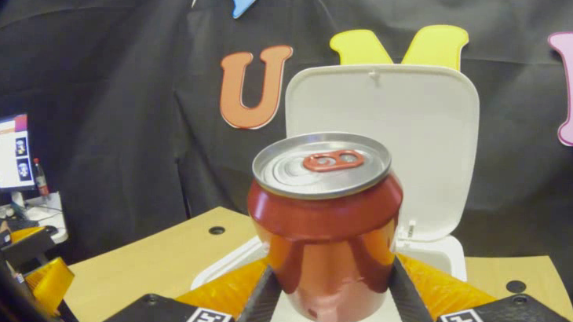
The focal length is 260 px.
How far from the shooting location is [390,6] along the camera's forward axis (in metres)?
0.47

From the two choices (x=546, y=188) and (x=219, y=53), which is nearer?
(x=546, y=188)

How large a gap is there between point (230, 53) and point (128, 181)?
753 mm

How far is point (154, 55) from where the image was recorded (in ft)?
3.08

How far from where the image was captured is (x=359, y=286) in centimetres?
9.9

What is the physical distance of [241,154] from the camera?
2.812 ft

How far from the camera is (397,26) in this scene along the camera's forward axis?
0.47 meters

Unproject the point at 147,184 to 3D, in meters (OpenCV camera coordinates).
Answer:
(-0.646, 0.125, 1.027)

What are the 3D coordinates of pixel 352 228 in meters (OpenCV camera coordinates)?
(0.022, 0.026, 0.081)

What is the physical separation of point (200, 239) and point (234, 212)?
0.21 meters

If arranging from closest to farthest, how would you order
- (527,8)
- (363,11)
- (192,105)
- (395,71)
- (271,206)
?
1. (271,206)
2. (395,71)
3. (527,8)
4. (363,11)
5. (192,105)

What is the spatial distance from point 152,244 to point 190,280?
252 millimetres

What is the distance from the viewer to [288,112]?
0.27 meters

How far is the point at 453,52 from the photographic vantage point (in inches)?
16.09

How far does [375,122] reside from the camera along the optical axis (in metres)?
0.22

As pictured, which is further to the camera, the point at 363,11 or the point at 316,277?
the point at 363,11

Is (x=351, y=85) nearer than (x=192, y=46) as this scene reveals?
Yes

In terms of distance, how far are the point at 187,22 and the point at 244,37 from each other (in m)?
0.47

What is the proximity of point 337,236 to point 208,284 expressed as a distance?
0.250ft

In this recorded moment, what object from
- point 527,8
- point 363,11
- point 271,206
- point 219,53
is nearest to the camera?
point 271,206

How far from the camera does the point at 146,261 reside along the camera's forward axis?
1.956 feet

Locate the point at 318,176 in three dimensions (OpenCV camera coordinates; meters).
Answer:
(0.011, 0.006, 0.090)
